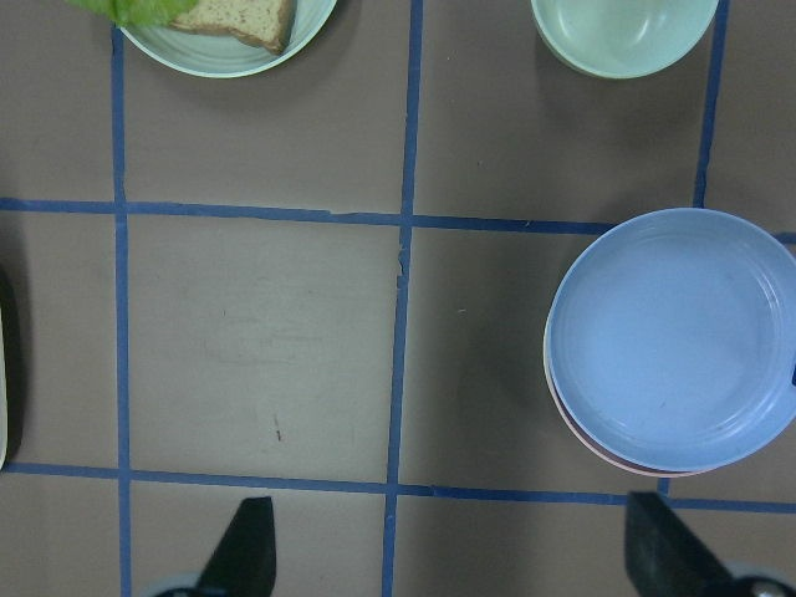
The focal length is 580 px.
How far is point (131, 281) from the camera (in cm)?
49.9
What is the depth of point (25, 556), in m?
0.537
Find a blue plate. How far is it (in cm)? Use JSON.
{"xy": [673, 328], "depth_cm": 48.8}
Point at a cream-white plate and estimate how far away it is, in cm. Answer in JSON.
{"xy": [217, 56], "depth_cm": 46.3}
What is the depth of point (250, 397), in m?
0.511
